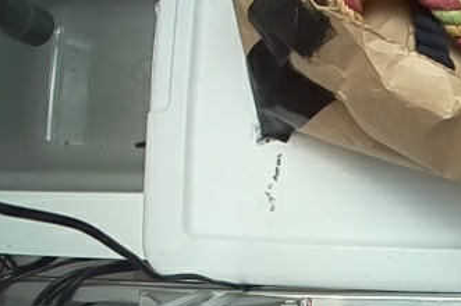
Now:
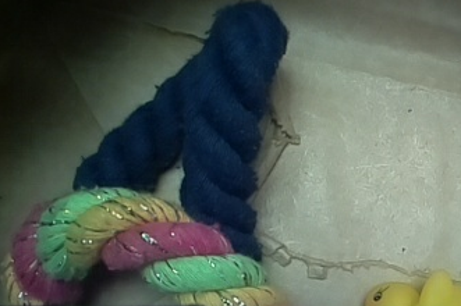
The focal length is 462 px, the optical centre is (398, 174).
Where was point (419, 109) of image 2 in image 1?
out of view
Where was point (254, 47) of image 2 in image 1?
out of view
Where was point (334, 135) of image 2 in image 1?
out of view
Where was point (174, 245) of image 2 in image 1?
out of view
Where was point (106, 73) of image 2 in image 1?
out of view
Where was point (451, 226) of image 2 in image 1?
out of view
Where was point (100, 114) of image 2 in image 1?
out of view
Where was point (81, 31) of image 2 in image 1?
out of view
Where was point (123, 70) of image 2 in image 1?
out of view
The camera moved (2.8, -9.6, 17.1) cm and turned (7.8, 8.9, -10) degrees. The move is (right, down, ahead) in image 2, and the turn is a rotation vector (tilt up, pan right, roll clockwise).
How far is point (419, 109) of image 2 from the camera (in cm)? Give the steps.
Match in image 1: out of view, so can't triangulate
Estimated depth ≈ 15.4 cm
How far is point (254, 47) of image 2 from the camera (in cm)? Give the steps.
Match in image 1: out of view, so can't triangulate
Estimated depth ≈ 10.5 cm
